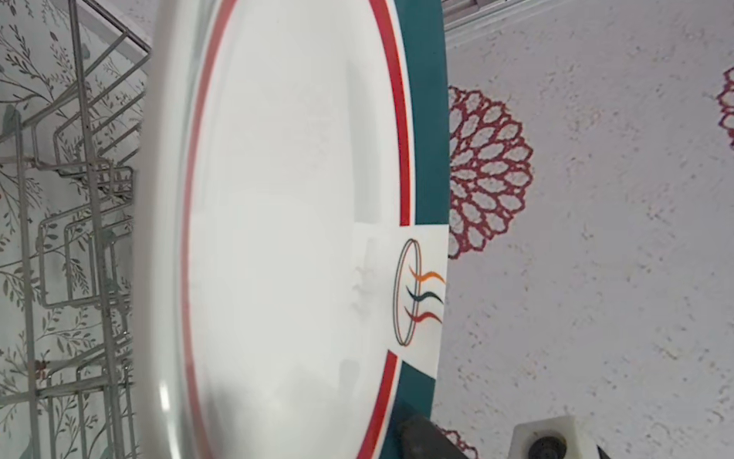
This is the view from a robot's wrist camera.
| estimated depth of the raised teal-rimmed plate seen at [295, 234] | 14.7 centimeters |
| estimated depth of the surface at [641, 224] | 64.5 centimeters |
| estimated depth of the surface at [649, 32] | 66.8 centimeters |
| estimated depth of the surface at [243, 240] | 12.2 centimeters |
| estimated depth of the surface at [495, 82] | 69.7 centimeters |
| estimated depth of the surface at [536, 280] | 66.0 centimeters |
